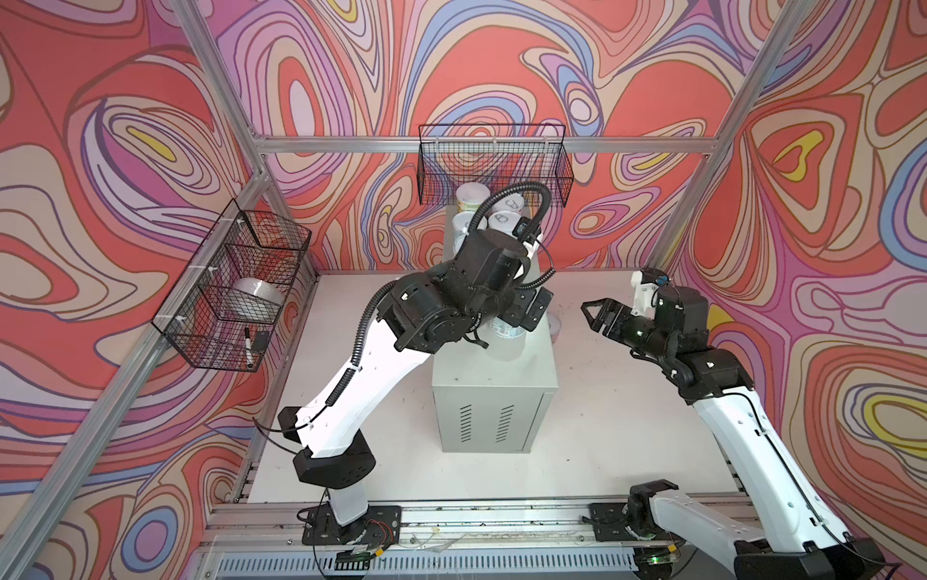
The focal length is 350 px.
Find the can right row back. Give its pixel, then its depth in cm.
(554, 323), 102.5 cm
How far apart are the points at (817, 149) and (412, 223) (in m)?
0.964
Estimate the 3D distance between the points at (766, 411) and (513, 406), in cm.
61.4
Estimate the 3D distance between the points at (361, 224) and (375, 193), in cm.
12.3
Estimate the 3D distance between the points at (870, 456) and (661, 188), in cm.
76.4
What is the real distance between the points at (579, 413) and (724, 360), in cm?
46.6
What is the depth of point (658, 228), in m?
1.164
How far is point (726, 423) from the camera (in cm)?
45.4
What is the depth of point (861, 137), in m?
0.604
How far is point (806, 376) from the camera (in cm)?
70.1
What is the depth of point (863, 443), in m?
0.598
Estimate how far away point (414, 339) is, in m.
0.371
